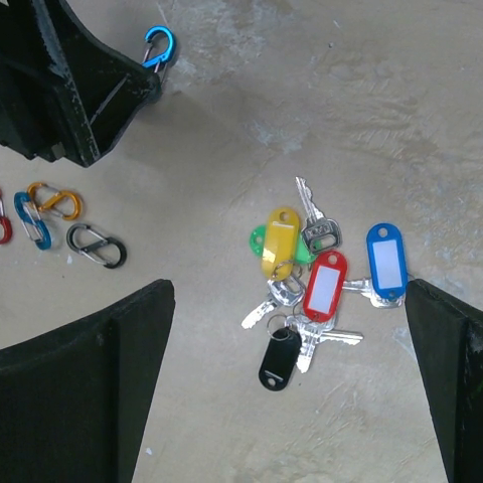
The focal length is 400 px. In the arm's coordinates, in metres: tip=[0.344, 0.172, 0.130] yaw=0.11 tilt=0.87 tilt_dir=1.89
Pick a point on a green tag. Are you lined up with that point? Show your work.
Green tag: at (303, 257)
Where the gripper would land if lowered vertically: (332, 262)
Offset right in the picture ~ -0.020 m
Offset up in the picture ~ 0.003 m
Picture right, in the arm's axes = (cos(yaw), sin(yaw)) = (cos(0.11), sin(0.11)) = (0.994, 0.110)
Picture up, in the arm's axes = (-sin(yaw), cos(yaw)) = (-0.110, 0.994)
Move = offset right * picture right + offset up * picture up = -0.020 * (0.994, 0.110) + 0.003 * (-0.110, 0.994) = (-0.020, 0.001) m
Target = tip + move = (0.344, 0.172) + (-0.020, 0.001) = (0.324, 0.173) m
Distance to move = sqrt((-0.020)**2 + 0.001**2) = 0.02002 m
Lined up (within 0.02 m)? 0.02002 >= 0.02, so no
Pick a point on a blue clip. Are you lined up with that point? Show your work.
Blue clip: at (26, 210)
Where the gripper would land if lowered vertically: (332, 262)
Offset right in the picture ~ -0.243 m
Offset up in the picture ~ 0.039 m
Picture right, in the arm's axes = (cos(yaw), sin(yaw)) = (cos(0.11), sin(0.11)) = (0.994, 0.110)
Picture up, in the arm's axes = (-sin(yaw), cos(yaw)) = (-0.110, 0.994)
Move = offset right * picture right + offset up * picture up = -0.243 * (0.994, 0.110) + 0.039 * (-0.110, 0.994) = (-0.246, 0.012) m
Target = tip + move = (0.344, 0.172) + (-0.246, 0.012) = (0.098, 0.184) m
Distance to move = sqrt((-0.246)**2 + 0.012**2) = 0.246 m
Lined up (within 0.02 m)? 0.246 >= 0.02, so no
